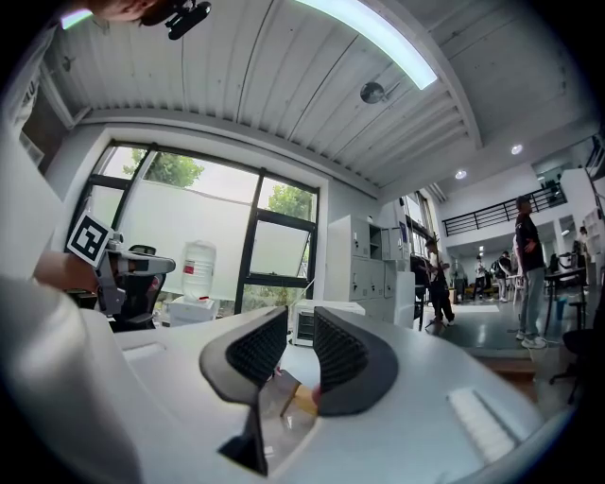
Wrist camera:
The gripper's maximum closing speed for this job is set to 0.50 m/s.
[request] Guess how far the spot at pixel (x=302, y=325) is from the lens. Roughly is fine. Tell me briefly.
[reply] Looks like 0.8 meters.
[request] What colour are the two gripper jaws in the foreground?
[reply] Black or dark grey.
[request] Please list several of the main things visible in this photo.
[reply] Windows, lockers, water bottle, people, railing, ceiling lights.
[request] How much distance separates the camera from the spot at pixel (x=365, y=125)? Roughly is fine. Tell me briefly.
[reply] Somewhere near 1.3 meters.
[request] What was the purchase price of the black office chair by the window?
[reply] The photo cannot show this.
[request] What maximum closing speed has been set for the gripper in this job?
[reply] The maximum closing speed is set to 0.50 m/s.
